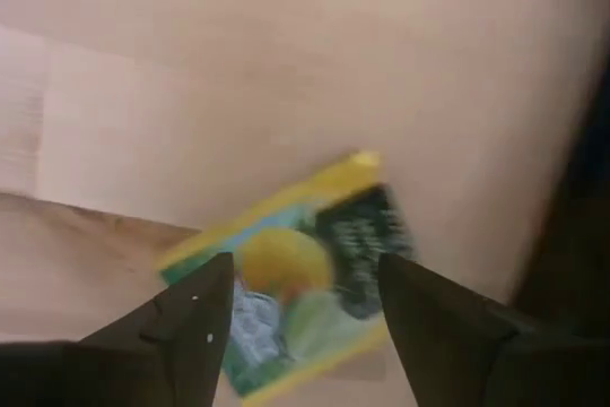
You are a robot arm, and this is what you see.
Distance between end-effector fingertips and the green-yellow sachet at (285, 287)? roughly 1.7 centimetres
